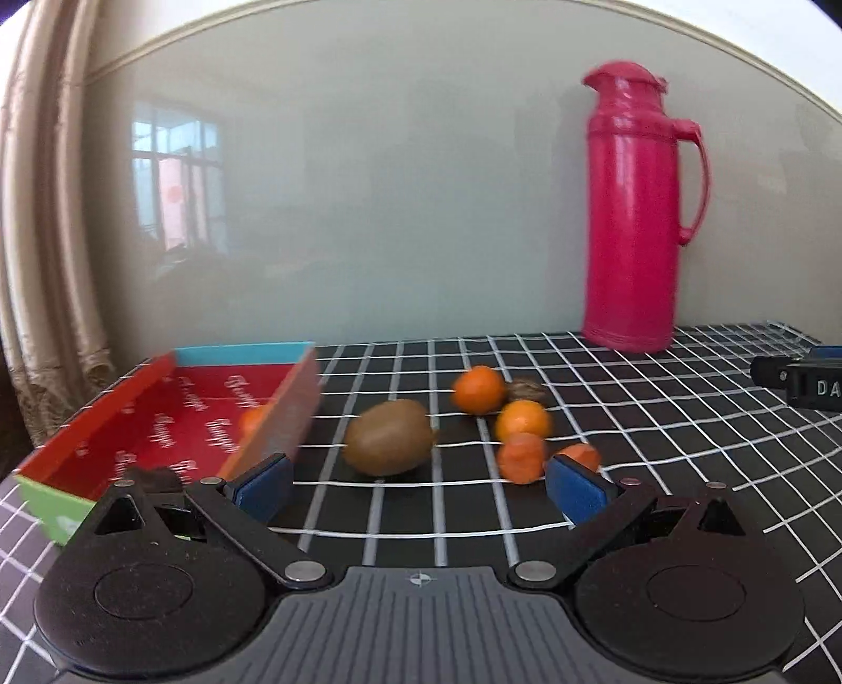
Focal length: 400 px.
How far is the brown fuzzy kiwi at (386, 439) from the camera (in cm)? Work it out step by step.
Actual size ~ 6.4 cm
Endpoints: (343, 457), (430, 422)
Size in the image = sqrt((430 - 343)**2 + (457 - 422)**2) = 94 px
Distance from the camera = focal length * actual size / size in the image = 400 * 6.4 / 94 = 27.2 cm
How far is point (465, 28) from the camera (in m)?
0.41
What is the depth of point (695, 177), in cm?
47.9
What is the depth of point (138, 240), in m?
0.51
